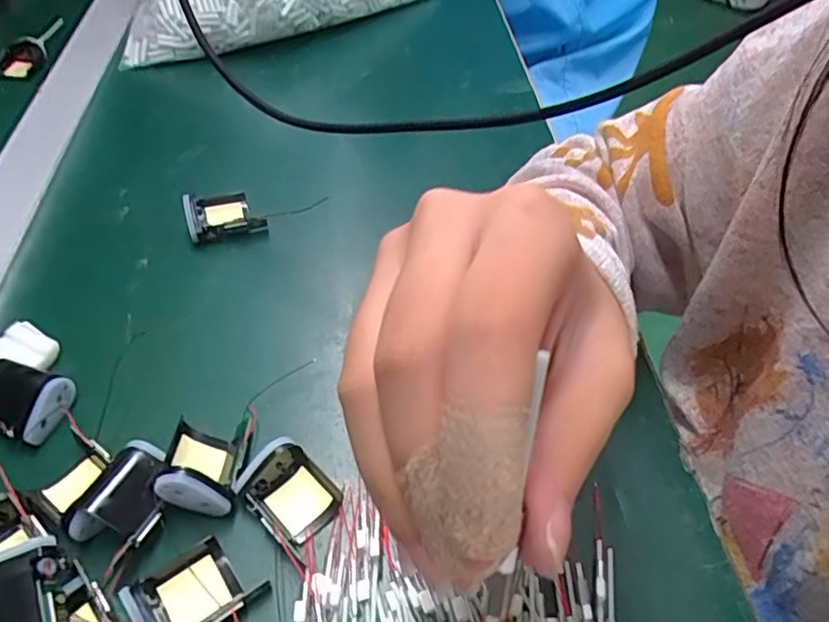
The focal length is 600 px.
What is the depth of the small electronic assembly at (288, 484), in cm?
29.0
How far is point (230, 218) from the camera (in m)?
0.411
